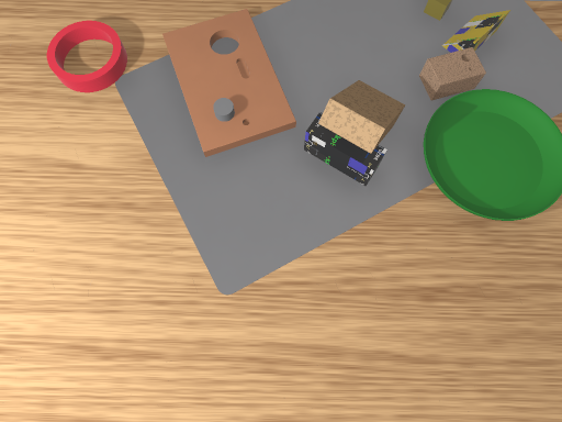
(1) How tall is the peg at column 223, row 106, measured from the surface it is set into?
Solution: Around 1.5 cm.
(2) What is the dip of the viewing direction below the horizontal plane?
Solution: Around 72 deg.
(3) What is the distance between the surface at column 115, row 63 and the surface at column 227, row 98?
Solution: Around 15.4 cm.
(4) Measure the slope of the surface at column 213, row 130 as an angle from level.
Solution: Around 0 deg.
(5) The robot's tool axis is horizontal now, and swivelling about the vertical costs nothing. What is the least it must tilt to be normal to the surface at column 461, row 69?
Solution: Around 90 deg.
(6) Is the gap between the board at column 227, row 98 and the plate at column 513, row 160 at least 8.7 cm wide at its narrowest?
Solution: Yep.
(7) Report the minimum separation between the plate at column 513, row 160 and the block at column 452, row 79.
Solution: Around 1.2 cm.
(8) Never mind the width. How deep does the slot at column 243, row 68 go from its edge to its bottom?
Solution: Around 0.6 cm.
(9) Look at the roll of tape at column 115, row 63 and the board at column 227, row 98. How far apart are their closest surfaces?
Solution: Around 5.5 cm.
